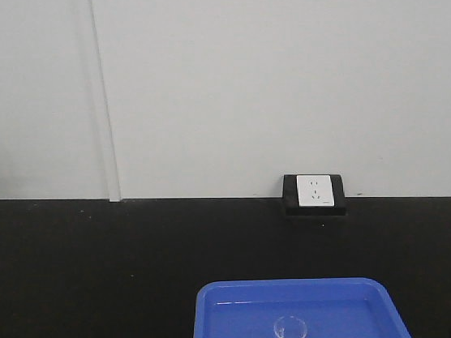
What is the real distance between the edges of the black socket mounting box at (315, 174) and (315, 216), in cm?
11.0
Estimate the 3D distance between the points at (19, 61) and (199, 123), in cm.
42.4
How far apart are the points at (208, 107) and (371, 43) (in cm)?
39.9
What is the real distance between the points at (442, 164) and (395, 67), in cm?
29.3
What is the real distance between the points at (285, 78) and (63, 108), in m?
0.53
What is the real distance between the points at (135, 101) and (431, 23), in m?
0.69
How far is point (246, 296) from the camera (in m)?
0.71
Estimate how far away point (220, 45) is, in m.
0.89
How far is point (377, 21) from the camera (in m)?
0.88
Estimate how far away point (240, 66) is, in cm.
90.8
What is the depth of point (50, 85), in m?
0.93
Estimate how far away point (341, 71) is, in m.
0.92
